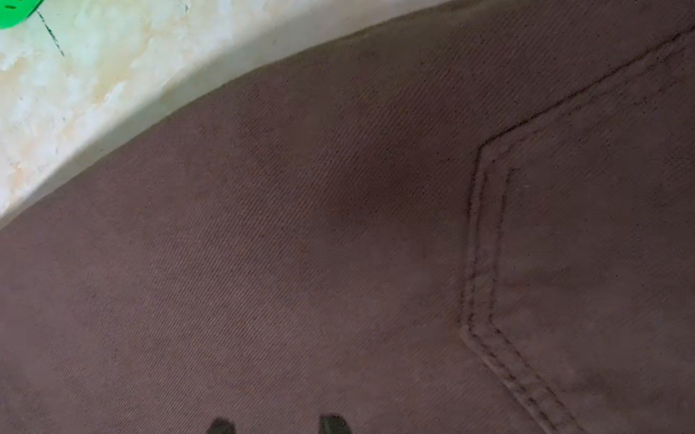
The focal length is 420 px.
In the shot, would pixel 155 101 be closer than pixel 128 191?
No

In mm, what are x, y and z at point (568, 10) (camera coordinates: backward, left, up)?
(-133, -60, 54)

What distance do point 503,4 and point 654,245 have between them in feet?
0.247

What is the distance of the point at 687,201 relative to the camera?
12.9 cm

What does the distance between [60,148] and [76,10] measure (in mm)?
75

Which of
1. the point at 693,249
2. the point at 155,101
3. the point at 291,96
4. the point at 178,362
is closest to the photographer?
the point at 693,249

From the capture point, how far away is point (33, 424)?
205 millimetres

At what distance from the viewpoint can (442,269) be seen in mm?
147

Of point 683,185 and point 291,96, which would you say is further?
point 291,96

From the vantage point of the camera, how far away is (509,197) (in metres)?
0.138

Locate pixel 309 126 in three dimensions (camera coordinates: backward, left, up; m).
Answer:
(-0.153, 0.015, 0.031)

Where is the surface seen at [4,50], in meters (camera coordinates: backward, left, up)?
(-0.235, 0.221, 0.100)

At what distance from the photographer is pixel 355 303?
0.157 m

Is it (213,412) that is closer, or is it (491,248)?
(491,248)

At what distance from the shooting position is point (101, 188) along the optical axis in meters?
0.172

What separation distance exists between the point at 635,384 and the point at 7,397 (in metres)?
0.286

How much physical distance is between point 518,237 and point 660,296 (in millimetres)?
36

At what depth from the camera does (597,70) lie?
5.14 inches

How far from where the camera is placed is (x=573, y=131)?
0.434 feet

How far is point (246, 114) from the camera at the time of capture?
154 mm

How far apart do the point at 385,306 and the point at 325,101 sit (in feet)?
0.232

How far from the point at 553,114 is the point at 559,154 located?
1.1 cm

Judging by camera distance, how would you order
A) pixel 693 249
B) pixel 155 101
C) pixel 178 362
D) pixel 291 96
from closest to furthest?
pixel 693 249, pixel 291 96, pixel 178 362, pixel 155 101
